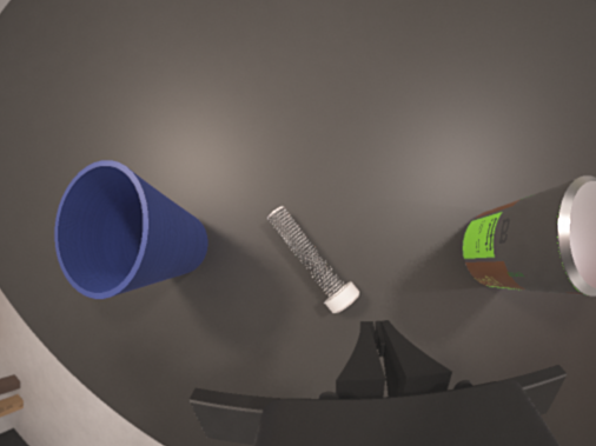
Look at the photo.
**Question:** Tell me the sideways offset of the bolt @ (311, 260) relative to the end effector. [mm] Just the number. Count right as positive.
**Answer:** -33

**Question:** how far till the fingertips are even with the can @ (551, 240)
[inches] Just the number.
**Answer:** 0.5

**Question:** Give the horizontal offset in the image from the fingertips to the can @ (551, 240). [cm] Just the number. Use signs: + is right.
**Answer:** 9.2

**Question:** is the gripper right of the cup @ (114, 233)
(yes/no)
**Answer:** yes

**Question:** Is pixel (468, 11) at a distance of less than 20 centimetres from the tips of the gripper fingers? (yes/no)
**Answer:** no

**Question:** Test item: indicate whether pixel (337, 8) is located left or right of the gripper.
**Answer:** left

